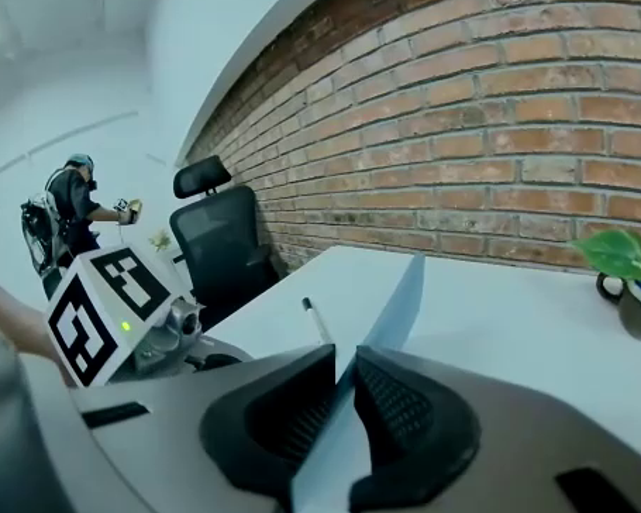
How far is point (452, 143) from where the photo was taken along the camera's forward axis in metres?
0.37

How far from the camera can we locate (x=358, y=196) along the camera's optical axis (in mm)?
633

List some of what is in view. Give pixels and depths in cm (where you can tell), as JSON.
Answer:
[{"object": "blue folder", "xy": [390, 302]}, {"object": "black chair", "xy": [219, 243], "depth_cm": 112.4}]

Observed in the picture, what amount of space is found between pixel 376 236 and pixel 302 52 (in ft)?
2.10

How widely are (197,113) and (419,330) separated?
135.0 centimetres

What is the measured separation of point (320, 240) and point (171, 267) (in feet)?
4.20

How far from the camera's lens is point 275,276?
3.160 feet

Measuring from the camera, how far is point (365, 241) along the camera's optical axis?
0.70 m

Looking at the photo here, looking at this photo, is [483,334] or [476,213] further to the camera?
[476,213]

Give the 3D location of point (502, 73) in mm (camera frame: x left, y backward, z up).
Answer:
(-327, -228, 339)

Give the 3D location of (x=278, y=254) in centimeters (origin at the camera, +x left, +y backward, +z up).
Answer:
(24.8, -125.1, 1.1)

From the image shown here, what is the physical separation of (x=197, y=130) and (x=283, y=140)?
946mm

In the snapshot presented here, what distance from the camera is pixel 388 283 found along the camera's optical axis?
1.272ft

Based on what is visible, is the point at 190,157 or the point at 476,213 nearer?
the point at 476,213

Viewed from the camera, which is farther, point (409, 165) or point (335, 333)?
point (409, 165)

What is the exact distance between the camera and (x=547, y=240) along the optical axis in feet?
0.99

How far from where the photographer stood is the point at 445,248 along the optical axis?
1.627ft

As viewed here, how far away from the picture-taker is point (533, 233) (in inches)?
12.56
